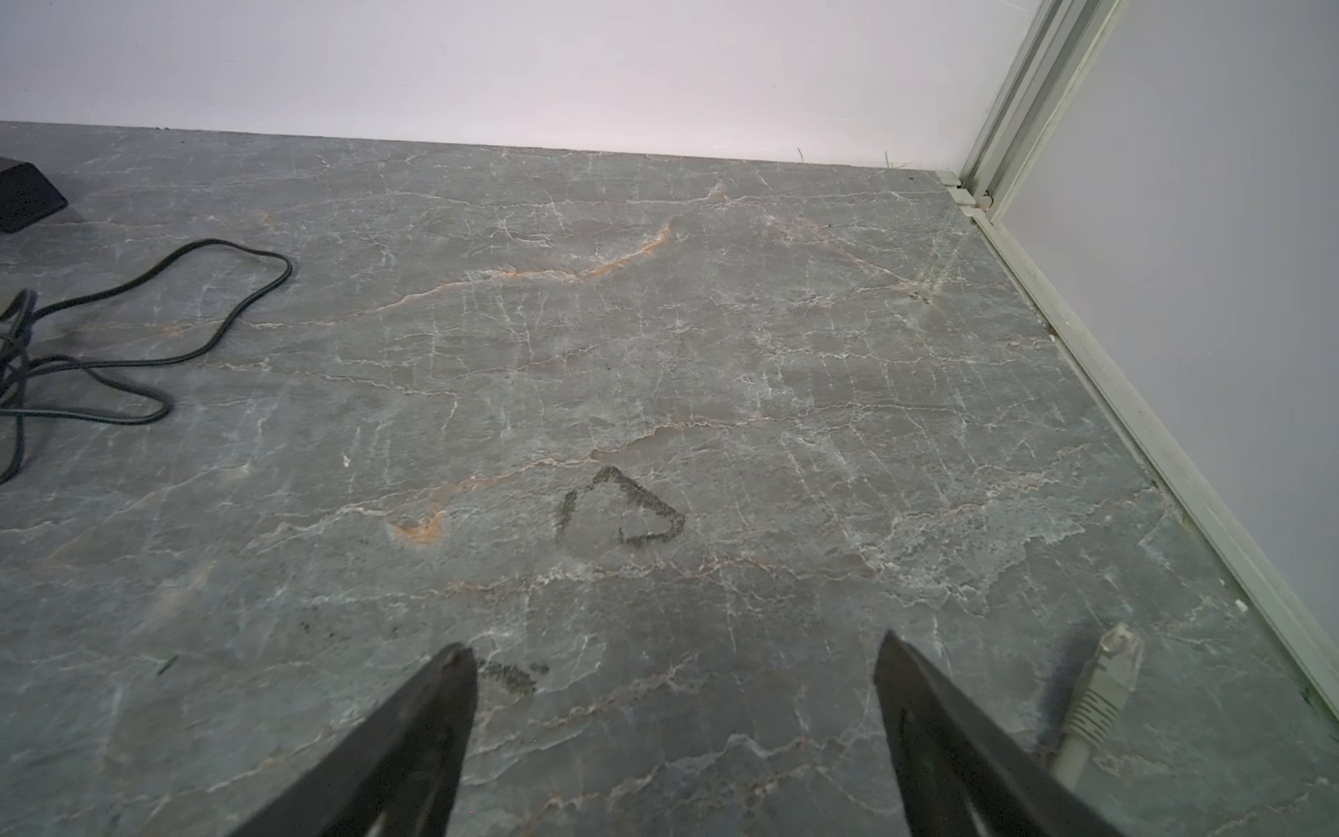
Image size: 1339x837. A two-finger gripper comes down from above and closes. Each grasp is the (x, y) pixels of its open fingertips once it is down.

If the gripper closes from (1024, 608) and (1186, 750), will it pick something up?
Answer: Yes

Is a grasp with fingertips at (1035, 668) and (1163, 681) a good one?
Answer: No

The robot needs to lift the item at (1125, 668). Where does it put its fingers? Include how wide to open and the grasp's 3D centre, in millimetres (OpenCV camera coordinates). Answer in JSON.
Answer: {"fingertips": [[1044, 640], [1153, 731]], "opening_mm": 33, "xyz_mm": [138, 87, 154]}

